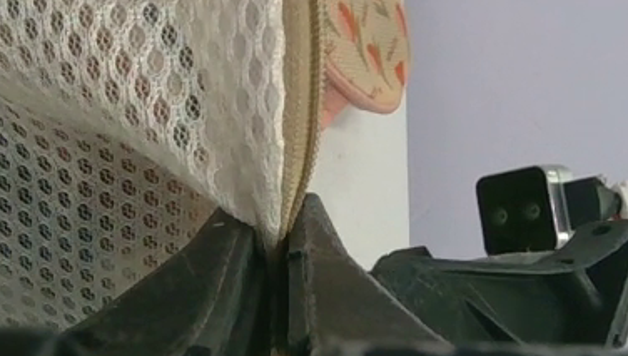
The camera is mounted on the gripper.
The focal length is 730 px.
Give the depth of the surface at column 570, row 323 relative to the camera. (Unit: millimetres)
254mm.

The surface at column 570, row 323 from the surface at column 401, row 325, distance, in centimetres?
19cm.

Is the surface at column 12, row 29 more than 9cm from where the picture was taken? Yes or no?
Yes.

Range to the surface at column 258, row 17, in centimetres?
11cm.

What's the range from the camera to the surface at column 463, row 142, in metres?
0.83m.

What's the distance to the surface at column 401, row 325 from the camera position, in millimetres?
81mm.

